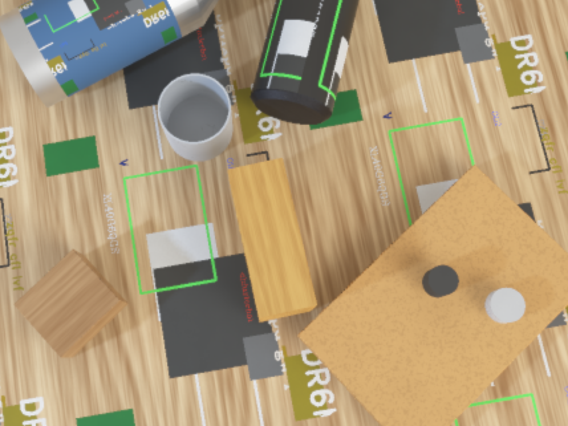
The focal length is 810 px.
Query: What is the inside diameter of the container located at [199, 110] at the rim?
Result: 4.3 centimetres
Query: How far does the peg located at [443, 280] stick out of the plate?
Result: 1.9 centimetres
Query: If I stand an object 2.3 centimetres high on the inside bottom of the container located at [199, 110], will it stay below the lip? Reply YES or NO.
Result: YES
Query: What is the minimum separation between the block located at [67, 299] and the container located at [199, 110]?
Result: 9.0 centimetres
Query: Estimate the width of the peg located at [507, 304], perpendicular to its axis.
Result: 2.0 centimetres
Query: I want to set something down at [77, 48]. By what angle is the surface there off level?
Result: 39 deg
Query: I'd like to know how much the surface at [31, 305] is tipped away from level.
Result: 0 deg
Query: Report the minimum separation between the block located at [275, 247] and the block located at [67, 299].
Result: 7.9 centimetres
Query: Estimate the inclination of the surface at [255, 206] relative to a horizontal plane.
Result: 0 deg
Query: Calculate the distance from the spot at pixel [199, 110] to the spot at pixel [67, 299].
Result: 15.0 centimetres
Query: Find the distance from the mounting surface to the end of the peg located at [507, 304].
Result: 1.2 centimetres
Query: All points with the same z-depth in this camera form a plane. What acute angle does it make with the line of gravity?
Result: 80 deg
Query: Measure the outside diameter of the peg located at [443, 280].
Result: 1.8 centimetres
